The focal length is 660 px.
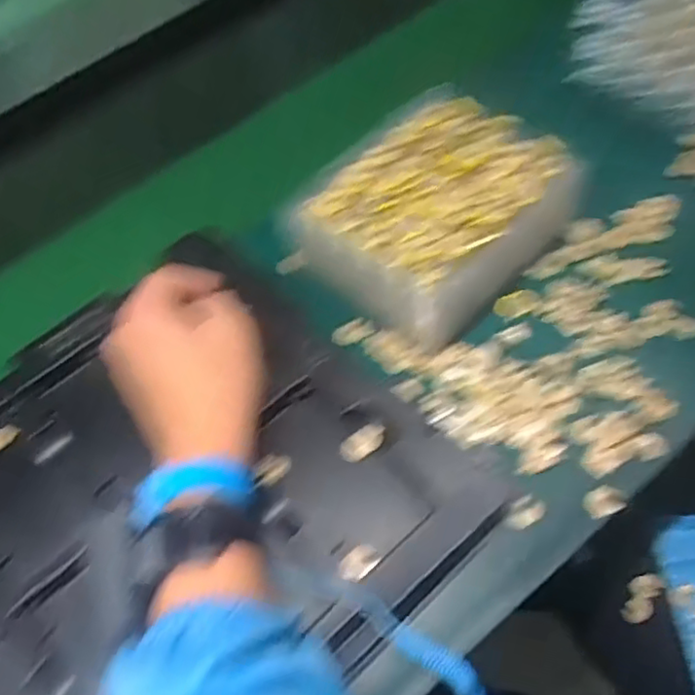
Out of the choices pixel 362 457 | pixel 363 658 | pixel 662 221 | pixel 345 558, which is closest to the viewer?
pixel 363 658

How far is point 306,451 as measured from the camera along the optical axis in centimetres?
44.1

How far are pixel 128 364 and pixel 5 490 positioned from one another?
133 mm

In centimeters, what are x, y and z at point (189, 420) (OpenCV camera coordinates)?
(-9.6, 4.6, 39.4)

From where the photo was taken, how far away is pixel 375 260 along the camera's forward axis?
465 mm

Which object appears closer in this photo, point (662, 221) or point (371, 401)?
point (371, 401)

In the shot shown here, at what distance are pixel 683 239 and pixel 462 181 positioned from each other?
0.597 ft

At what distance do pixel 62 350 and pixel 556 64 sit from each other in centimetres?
47.4

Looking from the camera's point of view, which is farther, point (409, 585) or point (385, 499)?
point (385, 499)

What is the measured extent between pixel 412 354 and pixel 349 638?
0.680ft

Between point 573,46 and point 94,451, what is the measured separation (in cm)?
50.4

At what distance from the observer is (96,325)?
49.4cm

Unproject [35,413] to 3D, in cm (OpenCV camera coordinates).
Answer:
(-22.5, 4.9, 46.4)

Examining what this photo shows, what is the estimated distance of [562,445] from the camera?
0.429 meters

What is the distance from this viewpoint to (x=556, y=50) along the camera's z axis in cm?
61.6

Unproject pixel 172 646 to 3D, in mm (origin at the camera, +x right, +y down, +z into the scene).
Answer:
(-83, 142, 291)

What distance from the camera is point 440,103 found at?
21.75 inches

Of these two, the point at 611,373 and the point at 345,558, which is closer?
the point at 345,558

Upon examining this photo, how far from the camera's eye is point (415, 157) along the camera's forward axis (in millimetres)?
515

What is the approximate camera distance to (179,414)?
0.395 metres

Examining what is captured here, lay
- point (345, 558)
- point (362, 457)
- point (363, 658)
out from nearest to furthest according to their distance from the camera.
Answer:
point (363, 658) < point (345, 558) < point (362, 457)

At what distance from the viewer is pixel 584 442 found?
16.98 inches

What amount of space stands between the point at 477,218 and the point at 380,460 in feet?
0.582
